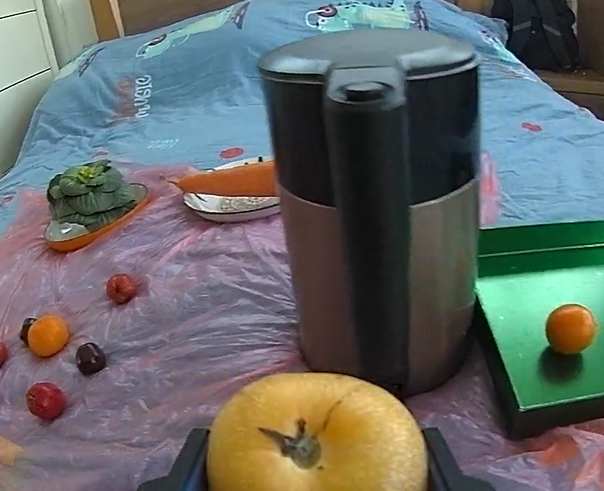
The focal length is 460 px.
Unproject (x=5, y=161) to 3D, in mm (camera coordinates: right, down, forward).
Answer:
(-1086, -351, 1446)

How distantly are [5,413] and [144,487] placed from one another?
0.379 metres

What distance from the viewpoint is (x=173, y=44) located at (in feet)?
4.198

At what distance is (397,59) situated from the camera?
209 mm

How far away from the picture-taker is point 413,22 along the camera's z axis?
4.174 feet

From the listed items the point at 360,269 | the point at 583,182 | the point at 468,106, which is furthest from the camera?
the point at 583,182

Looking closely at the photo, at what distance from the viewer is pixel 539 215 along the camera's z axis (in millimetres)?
483

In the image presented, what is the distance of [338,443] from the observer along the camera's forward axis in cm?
9.0

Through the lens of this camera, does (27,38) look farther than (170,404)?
Yes

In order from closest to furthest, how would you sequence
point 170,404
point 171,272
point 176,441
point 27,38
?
point 176,441 < point 170,404 < point 171,272 < point 27,38

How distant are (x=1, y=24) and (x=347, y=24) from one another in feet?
4.370

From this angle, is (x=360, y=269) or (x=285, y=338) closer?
(x=360, y=269)

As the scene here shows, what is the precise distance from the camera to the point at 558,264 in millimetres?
415

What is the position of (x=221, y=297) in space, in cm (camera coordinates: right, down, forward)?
(-7.6, 4.8, 43.5)

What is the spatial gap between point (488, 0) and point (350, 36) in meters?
1.749

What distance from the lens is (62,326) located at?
42.9 centimetres

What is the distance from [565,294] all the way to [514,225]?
0.087m

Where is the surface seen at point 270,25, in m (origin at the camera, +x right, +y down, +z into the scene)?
(-0.092, -0.640, 1.236)

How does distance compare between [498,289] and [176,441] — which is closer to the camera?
[176,441]

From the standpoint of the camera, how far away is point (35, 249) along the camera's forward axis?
615 mm

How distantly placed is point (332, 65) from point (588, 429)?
26.2 centimetres

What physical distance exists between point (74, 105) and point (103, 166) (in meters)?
0.789

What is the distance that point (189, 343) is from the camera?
15.47 inches
